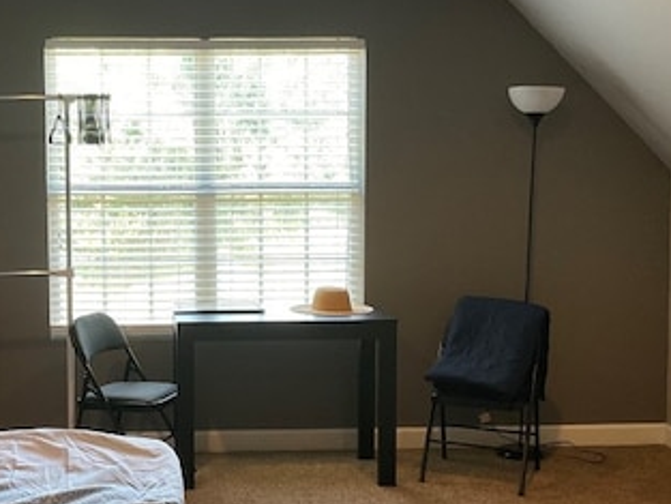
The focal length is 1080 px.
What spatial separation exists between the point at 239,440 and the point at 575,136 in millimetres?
2197

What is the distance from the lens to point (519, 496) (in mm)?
4659

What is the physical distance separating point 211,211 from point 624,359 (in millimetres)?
2160

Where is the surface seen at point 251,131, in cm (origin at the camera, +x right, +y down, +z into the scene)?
(-40, -58, 521)

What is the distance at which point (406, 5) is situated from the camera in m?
5.24

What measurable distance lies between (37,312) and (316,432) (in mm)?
1468

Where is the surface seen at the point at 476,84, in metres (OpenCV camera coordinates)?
(0.67, -0.80, 5.33)

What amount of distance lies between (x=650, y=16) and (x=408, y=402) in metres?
2.10

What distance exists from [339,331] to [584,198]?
1.50m

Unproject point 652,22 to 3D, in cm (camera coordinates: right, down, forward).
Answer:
(123, -90, 442)

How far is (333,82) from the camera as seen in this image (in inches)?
207

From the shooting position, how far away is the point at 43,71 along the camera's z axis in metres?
4.91

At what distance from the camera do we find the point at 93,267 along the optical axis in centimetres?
511

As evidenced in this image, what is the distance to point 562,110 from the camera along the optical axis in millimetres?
5421

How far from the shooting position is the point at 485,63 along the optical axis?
17.5 ft

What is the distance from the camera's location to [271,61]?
519cm

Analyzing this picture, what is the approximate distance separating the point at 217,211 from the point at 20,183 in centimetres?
95

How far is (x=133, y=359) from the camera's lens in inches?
196

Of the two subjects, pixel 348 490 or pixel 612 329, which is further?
pixel 612 329
